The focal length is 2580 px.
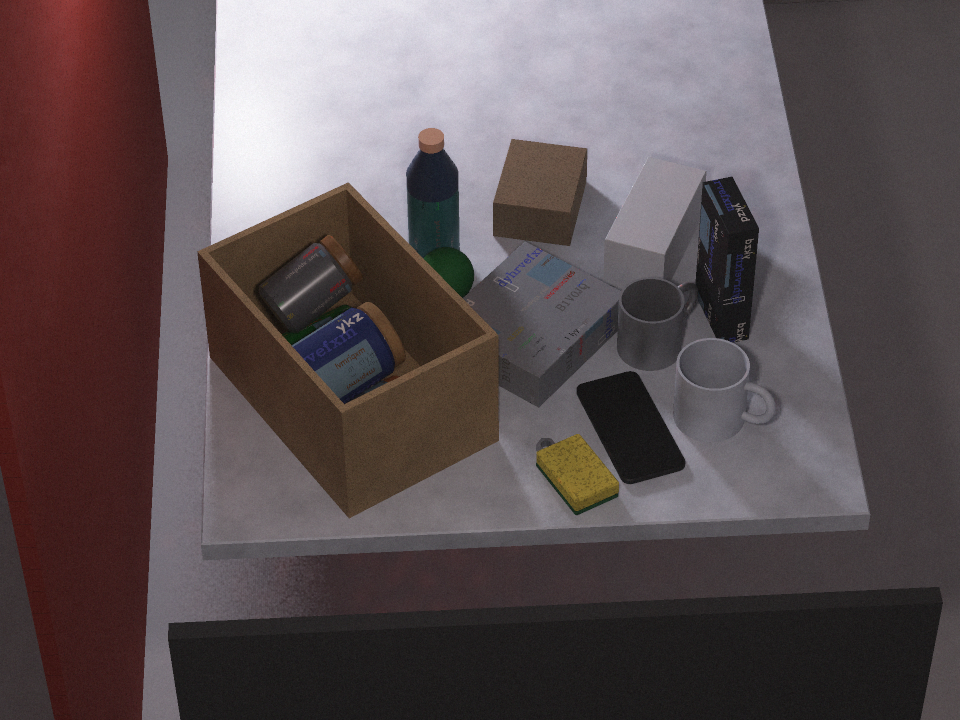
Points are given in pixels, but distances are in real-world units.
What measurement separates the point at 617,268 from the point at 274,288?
42.9 centimetres

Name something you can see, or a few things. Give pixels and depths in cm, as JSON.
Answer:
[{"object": "jar", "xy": [310, 284], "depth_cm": 287.5}]

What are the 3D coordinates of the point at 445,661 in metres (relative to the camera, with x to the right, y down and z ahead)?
(-0.034, 0.296, 2.534)

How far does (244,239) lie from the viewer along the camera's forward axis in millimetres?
2895

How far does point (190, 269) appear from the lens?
4.419 metres

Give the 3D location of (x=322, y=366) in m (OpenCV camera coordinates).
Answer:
(-0.170, 0.007, 2.790)

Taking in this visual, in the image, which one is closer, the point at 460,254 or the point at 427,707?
the point at 427,707

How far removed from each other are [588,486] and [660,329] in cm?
22.1

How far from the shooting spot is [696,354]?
290.4cm

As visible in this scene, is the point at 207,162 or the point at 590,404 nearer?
the point at 590,404

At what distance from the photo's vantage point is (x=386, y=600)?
12.835 feet

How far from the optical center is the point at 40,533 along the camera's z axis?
2.810 metres

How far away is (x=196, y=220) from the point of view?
4505 millimetres

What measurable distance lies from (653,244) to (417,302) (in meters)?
0.303

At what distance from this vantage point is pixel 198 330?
169.94 inches

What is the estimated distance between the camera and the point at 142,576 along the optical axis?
3860 mm

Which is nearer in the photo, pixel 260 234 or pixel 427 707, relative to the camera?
pixel 427 707

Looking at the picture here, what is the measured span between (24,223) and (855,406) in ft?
5.867
